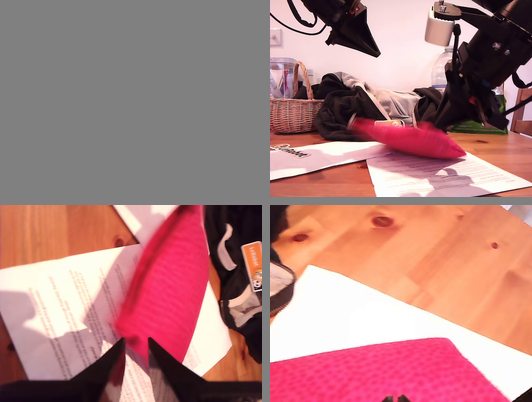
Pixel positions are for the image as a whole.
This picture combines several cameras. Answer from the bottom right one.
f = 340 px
<question>Checking: how far is the spot at (475, 262) from my camera right now in inches? No need to be exact. Answer in JSON.</question>
<answer>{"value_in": 18}</answer>
<question>Checking: how far is the spot at (351, 339) from my camera right now in inches? No need to be exact. Answer in JSON.</question>
<answer>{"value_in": 14}</answer>
<question>Checking: how far is the spot at (481, 312) from my camera right now in inches? No need to be exact. Answer in JSON.</question>
<answer>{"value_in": 16}</answer>
